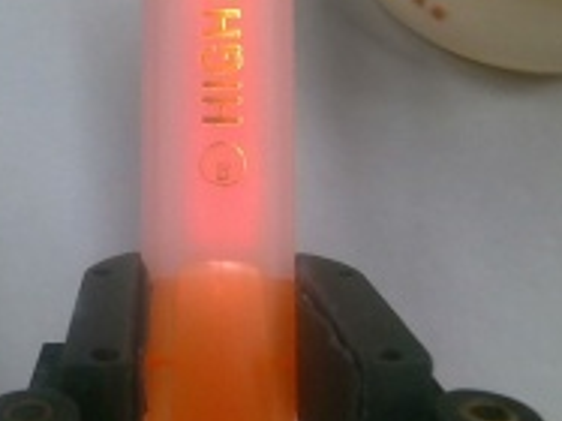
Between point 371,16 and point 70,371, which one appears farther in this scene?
point 371,16

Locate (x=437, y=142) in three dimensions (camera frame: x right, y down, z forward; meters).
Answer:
(0.036, -0.016, 0.168)

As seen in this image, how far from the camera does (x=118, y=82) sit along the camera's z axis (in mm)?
165

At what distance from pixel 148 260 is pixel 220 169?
15 mm

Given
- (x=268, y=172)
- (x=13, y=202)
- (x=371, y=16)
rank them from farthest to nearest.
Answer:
(x=371, y=16)
(x=13, y=202)
(x=268, y=172)

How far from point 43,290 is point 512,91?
123 millimetres

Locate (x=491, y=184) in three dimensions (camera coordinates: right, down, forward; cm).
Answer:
(4.8, -0.5, 16.6)

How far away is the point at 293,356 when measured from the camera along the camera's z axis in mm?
83

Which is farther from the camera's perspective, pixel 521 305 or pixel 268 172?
pixel 521 305

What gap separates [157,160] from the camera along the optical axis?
8.5 cm

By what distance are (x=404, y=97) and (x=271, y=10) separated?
0.087m

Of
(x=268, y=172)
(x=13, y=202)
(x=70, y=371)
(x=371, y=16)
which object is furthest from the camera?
(x=371, y=16)

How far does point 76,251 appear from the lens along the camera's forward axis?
149 mm

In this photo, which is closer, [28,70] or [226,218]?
[226,218]

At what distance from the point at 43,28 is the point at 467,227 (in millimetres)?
117

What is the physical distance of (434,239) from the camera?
6.30 inches

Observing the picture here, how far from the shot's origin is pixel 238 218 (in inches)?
3.29

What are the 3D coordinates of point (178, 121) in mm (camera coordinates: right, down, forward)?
(-13, -11, 85)

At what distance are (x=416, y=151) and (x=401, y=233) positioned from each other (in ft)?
0.069

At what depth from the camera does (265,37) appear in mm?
89

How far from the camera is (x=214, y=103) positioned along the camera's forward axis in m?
0.086

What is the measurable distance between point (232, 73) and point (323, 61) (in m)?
0.089

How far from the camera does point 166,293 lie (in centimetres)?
8.0
